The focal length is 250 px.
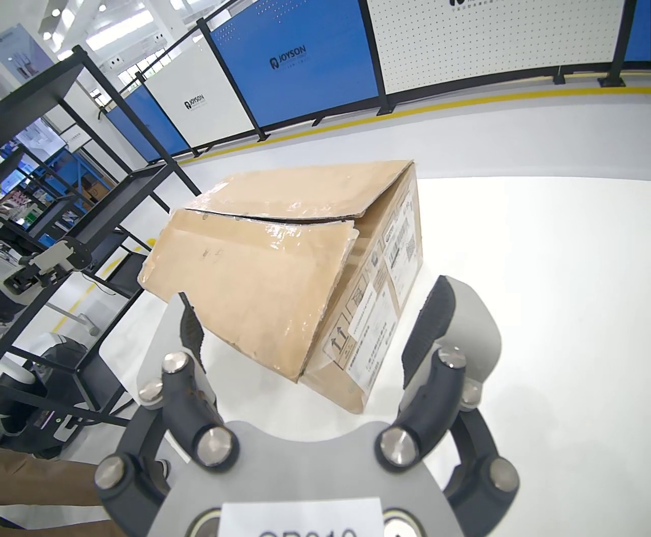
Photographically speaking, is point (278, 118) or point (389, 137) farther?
point (278, 118)

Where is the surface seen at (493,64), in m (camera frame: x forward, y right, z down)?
(1.568, 1.242, -1.399)

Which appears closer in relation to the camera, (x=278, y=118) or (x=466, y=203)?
(x=466, y=203)

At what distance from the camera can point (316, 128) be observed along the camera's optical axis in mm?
2485

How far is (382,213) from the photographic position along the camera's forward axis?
224 millimetres

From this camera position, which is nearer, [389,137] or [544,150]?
[544,150]

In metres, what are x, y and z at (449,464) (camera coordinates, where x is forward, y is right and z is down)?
(0.218, 0.125, 0.187)

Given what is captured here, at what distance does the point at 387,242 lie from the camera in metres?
0.236

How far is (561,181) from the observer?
0.342 m

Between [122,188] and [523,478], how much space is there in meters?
1.169

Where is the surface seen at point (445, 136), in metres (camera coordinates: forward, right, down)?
(1.595, 0.871, -0.862)

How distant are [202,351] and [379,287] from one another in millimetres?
345

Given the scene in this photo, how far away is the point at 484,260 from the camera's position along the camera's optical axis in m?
0.324

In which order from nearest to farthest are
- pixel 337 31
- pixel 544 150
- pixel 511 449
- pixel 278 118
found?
pixel 511 449, pixel 544 150, pixel 337 31, pixel 278 118

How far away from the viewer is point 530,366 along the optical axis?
237mm

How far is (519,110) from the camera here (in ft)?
4.774

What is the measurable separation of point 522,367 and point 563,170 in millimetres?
1417

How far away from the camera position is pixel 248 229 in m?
0.259

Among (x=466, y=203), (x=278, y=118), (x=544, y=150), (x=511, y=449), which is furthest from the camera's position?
(x=278, y=118)

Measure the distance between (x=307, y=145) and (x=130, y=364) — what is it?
7.498 ft

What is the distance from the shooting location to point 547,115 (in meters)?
1.329

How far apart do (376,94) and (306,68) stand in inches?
25.69

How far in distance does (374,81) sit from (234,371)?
7.870 ft
